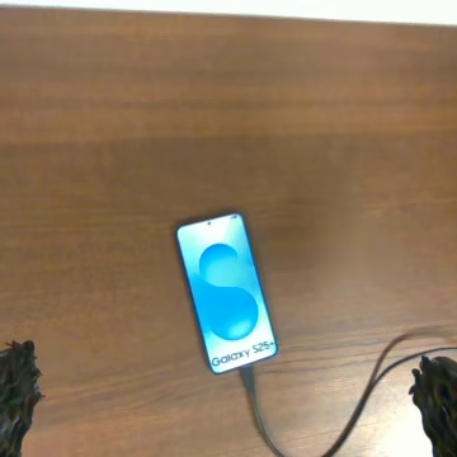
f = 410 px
> Which way is the phone seen at (x=212, y=240), left or right of the gripper jaws?
Left.
> Quick check: fingertips to the phone seen at (x=212, y=240), along the approach axis, how far?
12.5 inches.
